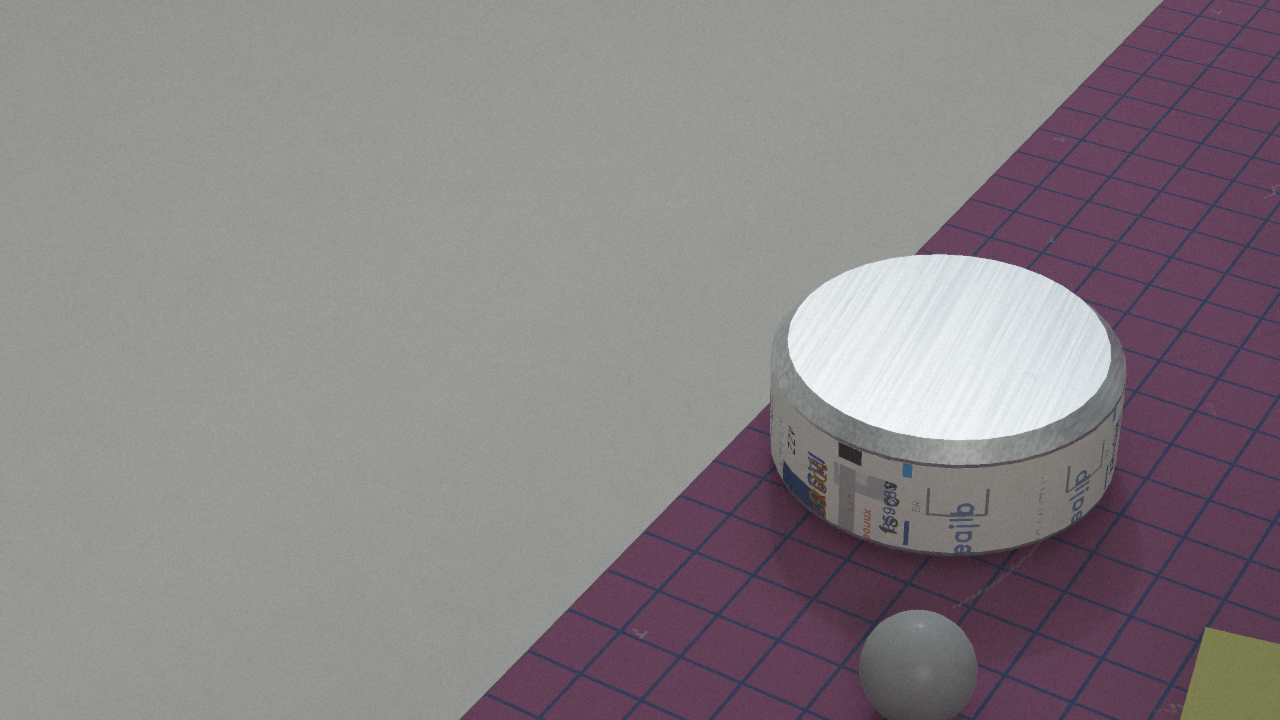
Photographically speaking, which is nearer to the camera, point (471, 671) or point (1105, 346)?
point (1105, 346)

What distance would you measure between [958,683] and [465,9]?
1.81 meters

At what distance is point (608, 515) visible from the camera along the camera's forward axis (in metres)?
1.54

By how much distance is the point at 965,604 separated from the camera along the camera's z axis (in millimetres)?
496

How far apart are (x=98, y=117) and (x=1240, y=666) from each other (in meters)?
1.72

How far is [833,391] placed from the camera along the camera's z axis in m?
0.51

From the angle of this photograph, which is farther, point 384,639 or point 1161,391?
point 384,639

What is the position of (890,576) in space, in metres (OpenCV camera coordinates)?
(0.058, 0.050, 0.505)

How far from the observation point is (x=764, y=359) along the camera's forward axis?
1691 mm

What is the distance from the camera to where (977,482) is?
0.49 m

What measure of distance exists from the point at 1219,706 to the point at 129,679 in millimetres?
1070

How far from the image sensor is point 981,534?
50.0 cm

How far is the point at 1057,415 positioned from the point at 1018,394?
0.01 meters

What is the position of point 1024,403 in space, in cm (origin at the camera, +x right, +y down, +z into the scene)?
(8.9, 1.0, 49.9)

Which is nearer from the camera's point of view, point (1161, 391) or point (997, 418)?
point (997, 418)

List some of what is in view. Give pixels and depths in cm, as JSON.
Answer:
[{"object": "can", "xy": [946, 405], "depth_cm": 49.9}]

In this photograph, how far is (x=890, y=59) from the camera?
2.08 m

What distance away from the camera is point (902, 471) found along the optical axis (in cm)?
49.2
